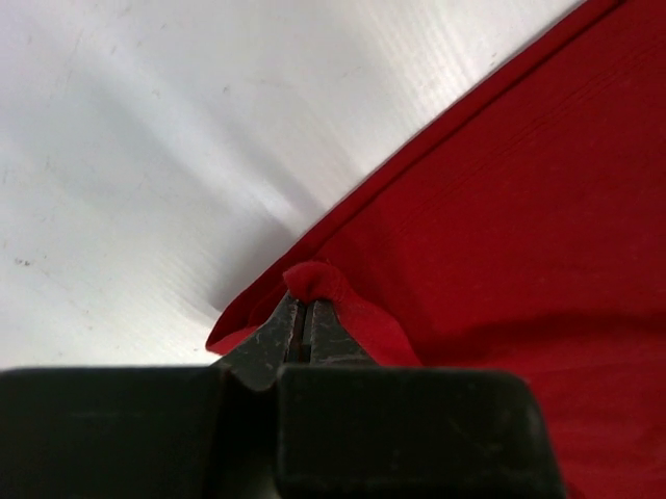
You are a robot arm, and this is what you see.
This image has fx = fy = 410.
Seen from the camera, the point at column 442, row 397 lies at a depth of 1.3 inches.
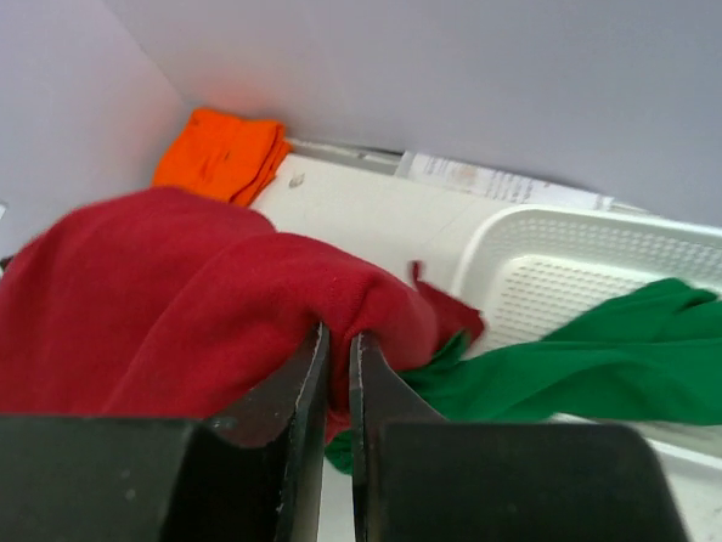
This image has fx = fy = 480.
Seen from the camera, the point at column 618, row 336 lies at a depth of 19.4 inches.
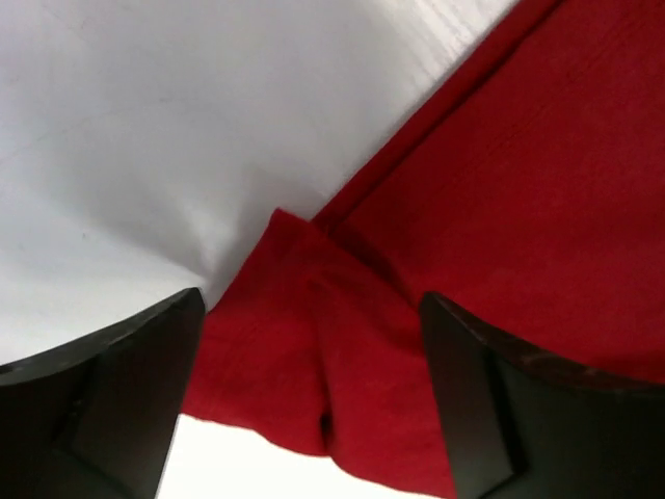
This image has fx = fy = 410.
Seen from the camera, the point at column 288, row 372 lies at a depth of 7.5 inches.
